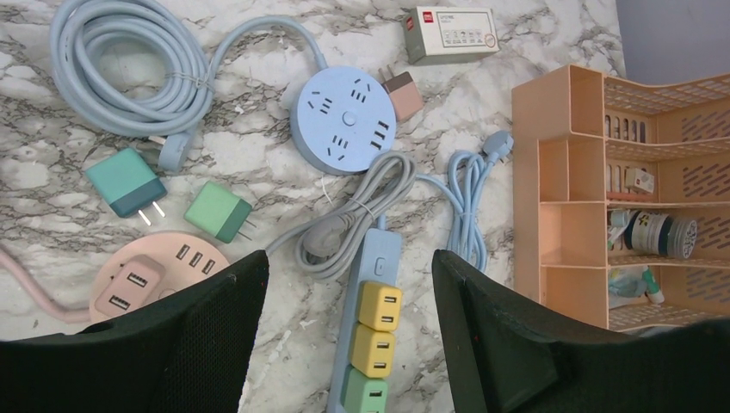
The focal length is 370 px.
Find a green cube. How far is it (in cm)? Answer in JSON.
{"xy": [219, 211], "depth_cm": 32.6}
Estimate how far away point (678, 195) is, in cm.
59.8
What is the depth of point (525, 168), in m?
0.49
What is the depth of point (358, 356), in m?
0.35
